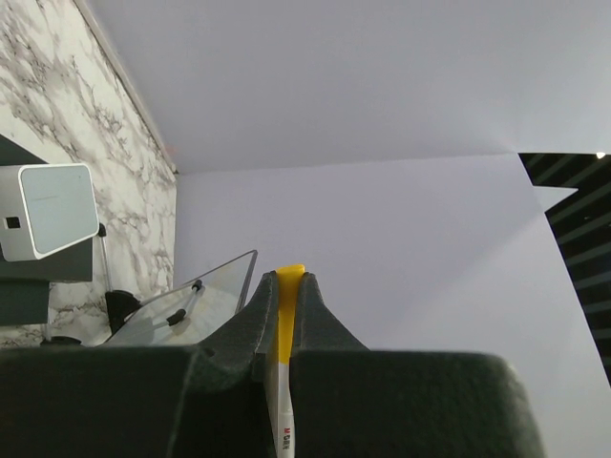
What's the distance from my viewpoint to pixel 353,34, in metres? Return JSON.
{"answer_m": 0.63}
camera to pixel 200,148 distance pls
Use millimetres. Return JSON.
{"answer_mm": 896}
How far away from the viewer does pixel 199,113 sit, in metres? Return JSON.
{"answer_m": 0.78}
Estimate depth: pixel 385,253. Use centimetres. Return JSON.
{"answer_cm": 91}
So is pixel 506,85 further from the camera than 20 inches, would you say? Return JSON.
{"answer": true}
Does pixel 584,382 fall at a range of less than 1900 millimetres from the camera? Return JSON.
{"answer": true}
